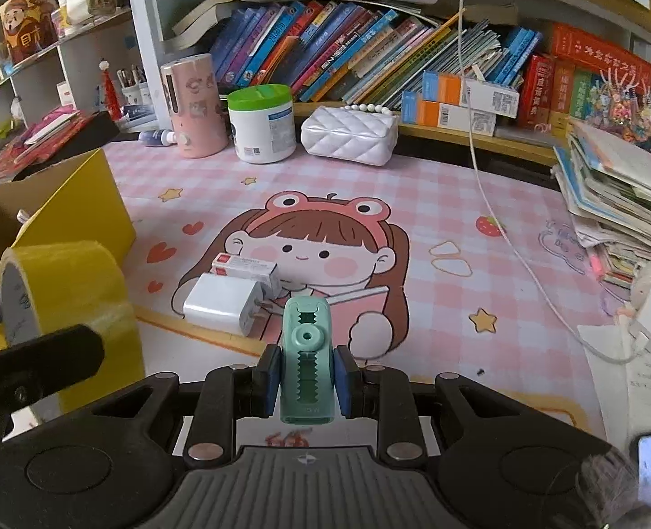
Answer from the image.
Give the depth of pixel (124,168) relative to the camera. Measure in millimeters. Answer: 508 millimeters.
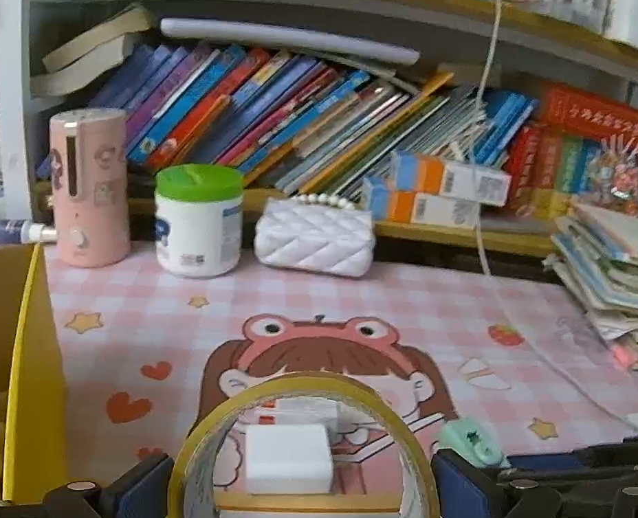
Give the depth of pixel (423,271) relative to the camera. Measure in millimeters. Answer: 606 millimeters.
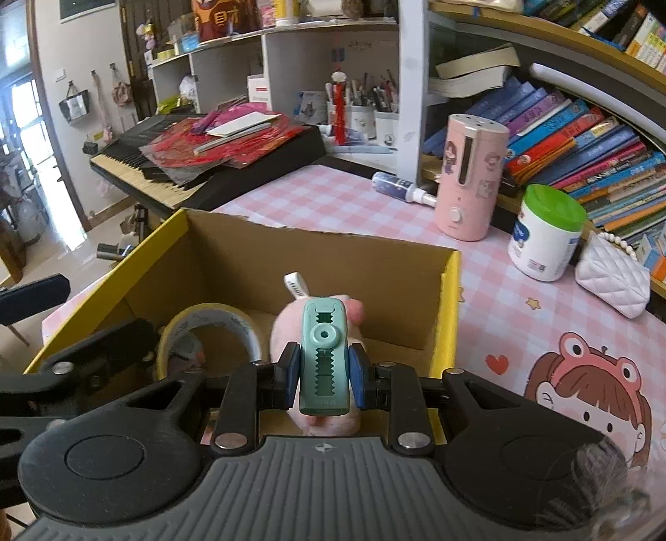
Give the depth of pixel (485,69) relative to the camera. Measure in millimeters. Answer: 343 millimeters.
